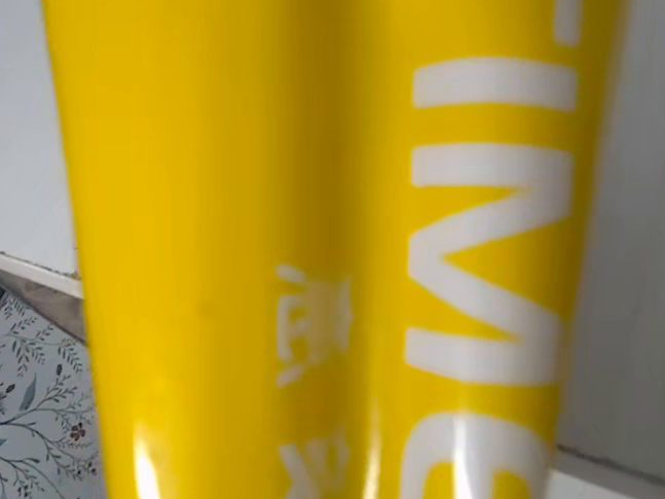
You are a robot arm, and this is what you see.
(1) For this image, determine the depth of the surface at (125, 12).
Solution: approximately 5.4 cm
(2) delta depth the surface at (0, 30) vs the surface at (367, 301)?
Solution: approximately 19.6 cm
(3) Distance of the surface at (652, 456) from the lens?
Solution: approximately 12.5 cm
